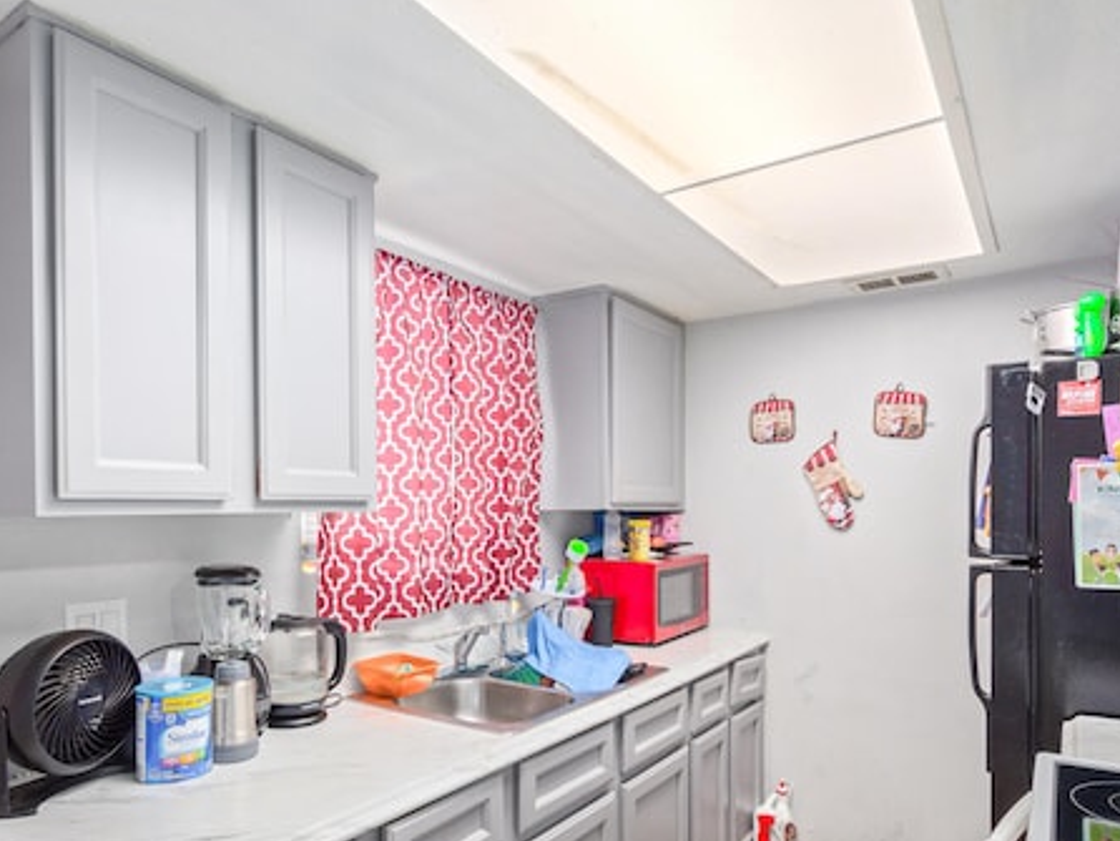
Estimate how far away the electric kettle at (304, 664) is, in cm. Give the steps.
Endpoints: (301, 614), (301, 727)
Actual size ≈ 26.4 cm
Size in pixels = 727 - 614 = 113 px
Focal length ≈ 760 px
Depth = focal length * actual size / size in pixels = 760 * 26.4 / 113 = 177.6 cm
